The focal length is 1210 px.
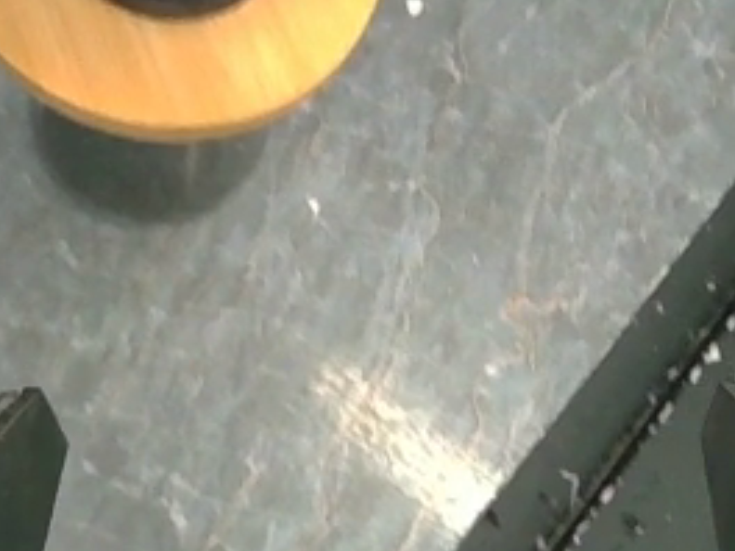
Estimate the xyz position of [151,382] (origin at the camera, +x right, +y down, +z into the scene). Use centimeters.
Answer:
(-7.7, 3.9, 43.7)

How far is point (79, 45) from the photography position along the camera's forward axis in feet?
1.027

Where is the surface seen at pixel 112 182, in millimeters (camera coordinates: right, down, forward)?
(-95, -35, 452)

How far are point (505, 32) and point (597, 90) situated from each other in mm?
46

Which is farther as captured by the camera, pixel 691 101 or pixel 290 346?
pixel 691 101

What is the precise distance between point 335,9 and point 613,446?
0.740 ft

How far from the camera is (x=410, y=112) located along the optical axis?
48.5 cm

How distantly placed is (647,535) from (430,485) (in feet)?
0.287

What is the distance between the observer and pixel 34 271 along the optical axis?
438 mm

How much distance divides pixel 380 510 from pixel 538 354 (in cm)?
8.8

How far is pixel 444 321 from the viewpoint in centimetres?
46.6

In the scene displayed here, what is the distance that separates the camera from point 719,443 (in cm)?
14.3

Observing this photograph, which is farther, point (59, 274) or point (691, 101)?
point (691, 101)

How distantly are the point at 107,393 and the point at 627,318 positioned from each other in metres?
0.206

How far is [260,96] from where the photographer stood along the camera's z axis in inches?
12.56

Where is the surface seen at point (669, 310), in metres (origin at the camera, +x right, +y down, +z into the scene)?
(0.124, 0.014, 0.492)

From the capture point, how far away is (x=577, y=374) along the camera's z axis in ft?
1.550

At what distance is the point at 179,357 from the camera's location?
0.441 m

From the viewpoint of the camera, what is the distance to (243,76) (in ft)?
1.049

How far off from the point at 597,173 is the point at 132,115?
0.795 feet
